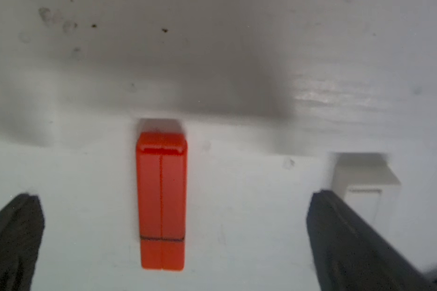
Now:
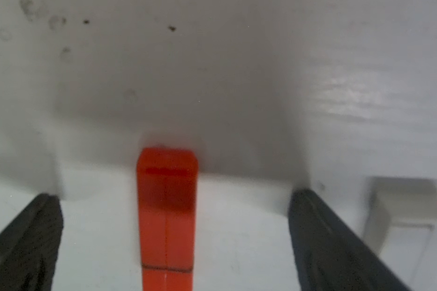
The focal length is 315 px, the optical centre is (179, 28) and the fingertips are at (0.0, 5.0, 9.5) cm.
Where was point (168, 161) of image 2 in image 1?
[163, 144]
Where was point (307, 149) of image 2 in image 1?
[279, 130]
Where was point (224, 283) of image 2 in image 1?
[212, 254]
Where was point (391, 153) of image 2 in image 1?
[346, 132]
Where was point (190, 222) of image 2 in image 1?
[181, 195]
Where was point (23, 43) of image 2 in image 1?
[40, 44]
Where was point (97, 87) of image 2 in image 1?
[102, 80]
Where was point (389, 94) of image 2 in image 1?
[342, 82]
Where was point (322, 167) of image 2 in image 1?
[291, 146]
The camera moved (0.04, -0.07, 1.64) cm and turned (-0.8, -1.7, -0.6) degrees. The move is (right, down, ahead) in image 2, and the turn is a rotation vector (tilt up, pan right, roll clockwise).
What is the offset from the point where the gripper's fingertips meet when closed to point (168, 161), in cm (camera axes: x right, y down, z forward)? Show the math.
Match in image 1: (163, 144)
Lens distortion: small
With the camera's turn undone = (163, 144) rotated by (0.8, 1.7, 0.6) degrees = (171, 139)
Shift in y = 139 - 161 = -22 px
Pixels from centre = 139 - 28 = 111 px
Depth = (focal length * move down - pixels from centre * move ahead) / shift = (315 * (-0.07) - 111 * 1.64) / (-22) = (-22.05 - 182.04) / (-22) = -204.09 / (-22) = 9.3 cm
Right of the camera ~ -0.3 cm
Down from the camera ~ 3.7 cm
From the fingertips = (right, down, depth) - fingertips = (-0.3, 3.7, 9.3) - (0.0, 5.0, 9.5) = (-0.3, -1.3, -0.2) cm
Between the fingers? maybe
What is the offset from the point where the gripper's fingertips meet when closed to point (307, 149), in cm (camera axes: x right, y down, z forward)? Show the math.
Match in image 1: (279, 130)
Lens distortion: small
With the camera's turn undone = (279, 130) rotated by (0.8, 1.7, 0.6) degrees = (288, 127)
Shift in y = 127 - 149 = -22 px
Pixels from centre = 127 - 28 = 99 px
Depth = (focal length * move down - pixels from centre * move ahead) / shift = (315 * (-0.07) - 99 * 1.64) / (-22) = (-22.05 - 162.36) / (-22) = -184.41 / (-22) = 8.4 cm
Right of the camera ~ 3.4 cm
Down from the camera ~ 3.0 cm
From the fingertips = (right, down, depth) - fingertips = (3.4, 3.0, 8.4) - (0.0, 5.0, 9.5) = (3.4, -2.0, -1.1) cm
Between the fingers? no
